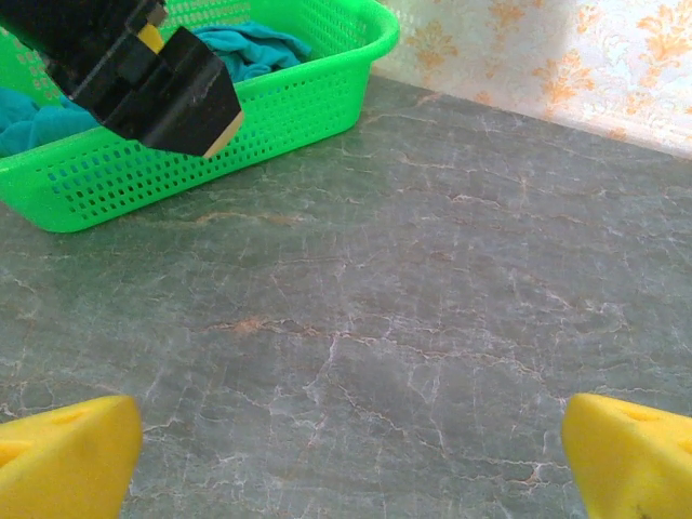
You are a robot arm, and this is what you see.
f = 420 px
### Which one is more in the foreground, point (553, 157) or point (175, 423)?
a. point (175, 423) b. point (553, 157)
a

### How far away from the viewer does point (138, 237) sit?
a. 340 mm b. 968 mm c. 574 mm
a

### What is the depth value of point (329, 138)?
a. 821 mm b. 419 mm c. 1608 mm d. 214 mm
b

### which of point (280, 110) and point (628, 436) does the camera see from farther away
a. point (280, 110) b. point (628, 436)
a

### Estimate the camera's range to point (626, 119).
a. 755 mm b. 230 mm c. 417 mm d. 1367 mm
c

